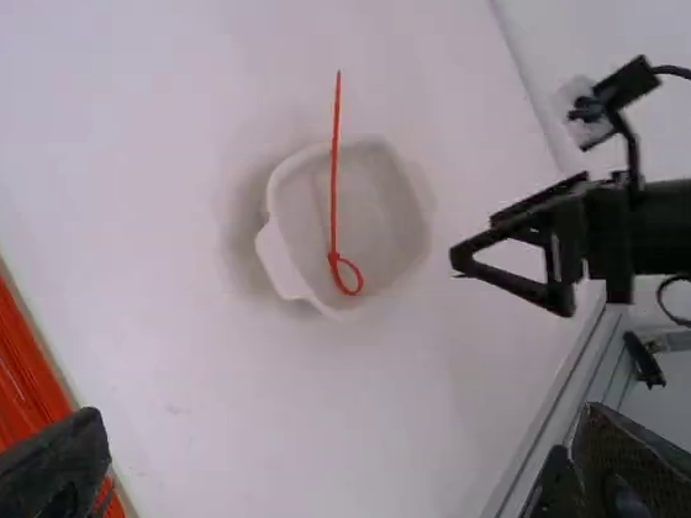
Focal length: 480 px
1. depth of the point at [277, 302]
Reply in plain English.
That's 39.5cm.
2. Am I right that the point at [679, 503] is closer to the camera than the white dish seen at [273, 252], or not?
yes
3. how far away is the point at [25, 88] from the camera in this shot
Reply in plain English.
That's 30.0cm.
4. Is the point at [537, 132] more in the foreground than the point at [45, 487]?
no
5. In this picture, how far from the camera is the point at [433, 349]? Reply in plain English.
Its depth is about 52.0cm.
